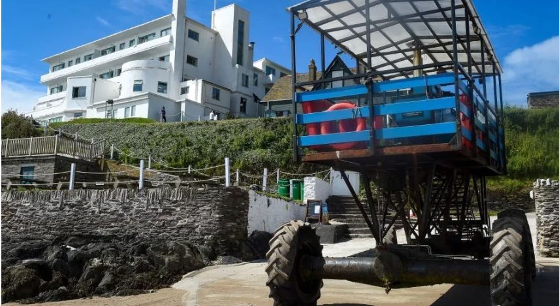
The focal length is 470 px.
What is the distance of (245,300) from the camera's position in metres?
7.53

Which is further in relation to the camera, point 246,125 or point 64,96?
point 64,96

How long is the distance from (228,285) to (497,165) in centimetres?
545

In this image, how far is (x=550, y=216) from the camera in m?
12.1

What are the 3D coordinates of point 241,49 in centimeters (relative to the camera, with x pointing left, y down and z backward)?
(407, -1104, -5003)

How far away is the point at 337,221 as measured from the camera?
18.4m

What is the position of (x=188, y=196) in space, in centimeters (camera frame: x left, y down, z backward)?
(278, 132, -1430)

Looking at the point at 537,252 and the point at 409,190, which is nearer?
the point at 409,190

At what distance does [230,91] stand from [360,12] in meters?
42.4

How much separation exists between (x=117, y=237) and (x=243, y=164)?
47.3ft

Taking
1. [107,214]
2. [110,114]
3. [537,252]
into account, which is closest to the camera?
[537,252]

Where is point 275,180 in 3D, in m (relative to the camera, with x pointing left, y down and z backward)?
(0.24, 1.59, -26.84)

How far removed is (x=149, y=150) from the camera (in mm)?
33438

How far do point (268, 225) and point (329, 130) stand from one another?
10240 millimetres

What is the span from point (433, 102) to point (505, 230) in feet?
5.08

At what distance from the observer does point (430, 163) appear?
5.75 metres

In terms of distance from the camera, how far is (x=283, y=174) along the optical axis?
27.1 m

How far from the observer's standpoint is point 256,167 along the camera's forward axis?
28906 millimetres

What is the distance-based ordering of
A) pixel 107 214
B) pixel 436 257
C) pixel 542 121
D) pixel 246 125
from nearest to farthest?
pixel 436 257 < pixel 107 214 < pixel 542 121 < pixel 246 125

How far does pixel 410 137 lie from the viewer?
18.7 ft

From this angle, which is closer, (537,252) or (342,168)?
(342,168)

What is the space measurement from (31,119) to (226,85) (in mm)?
18732

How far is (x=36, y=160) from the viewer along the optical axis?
81.6ft
